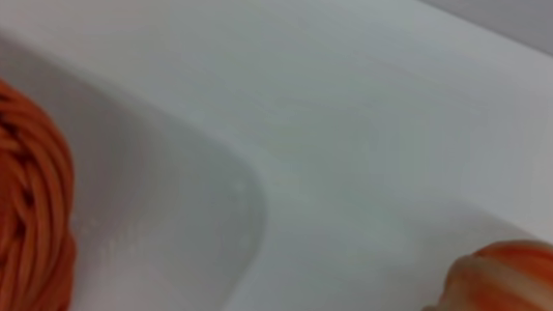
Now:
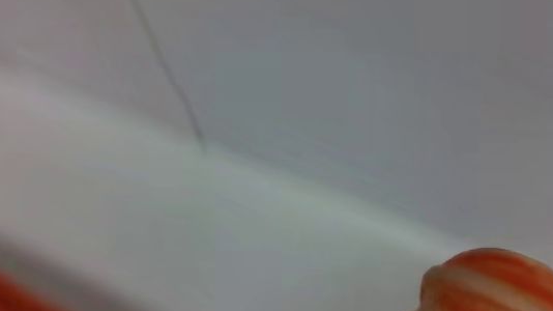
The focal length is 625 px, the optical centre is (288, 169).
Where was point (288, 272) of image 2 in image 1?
[291, 96]
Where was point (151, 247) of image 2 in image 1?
[126, 56]
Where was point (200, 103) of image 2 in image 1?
out of view
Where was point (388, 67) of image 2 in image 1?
out of view
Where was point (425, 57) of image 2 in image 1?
out of view
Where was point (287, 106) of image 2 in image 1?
out of view
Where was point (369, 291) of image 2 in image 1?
[388, 125]
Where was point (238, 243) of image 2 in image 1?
[232, 58]
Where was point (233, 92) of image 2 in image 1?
out of view
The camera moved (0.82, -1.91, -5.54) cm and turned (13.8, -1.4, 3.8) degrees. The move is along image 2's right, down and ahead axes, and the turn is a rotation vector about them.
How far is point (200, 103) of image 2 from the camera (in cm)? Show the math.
In image 1: out of view, so can't triangulate
Estimated depth ≈ 38.0 cm
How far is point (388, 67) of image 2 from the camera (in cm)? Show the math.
In image 1: out of view, so can't triangulate
Estimated depth ≈ 27.8 cm
